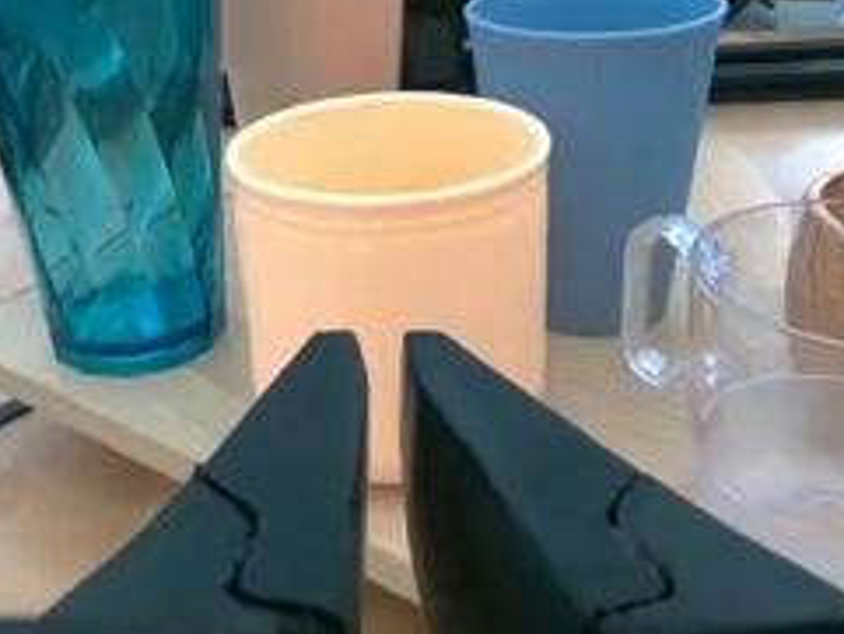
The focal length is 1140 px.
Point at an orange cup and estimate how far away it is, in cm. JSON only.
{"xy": [453, 253], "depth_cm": 27.2}
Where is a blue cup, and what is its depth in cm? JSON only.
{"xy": [593, 47], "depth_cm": 32.9}
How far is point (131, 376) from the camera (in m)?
0.38
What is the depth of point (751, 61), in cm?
75.8
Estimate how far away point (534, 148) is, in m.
0.30
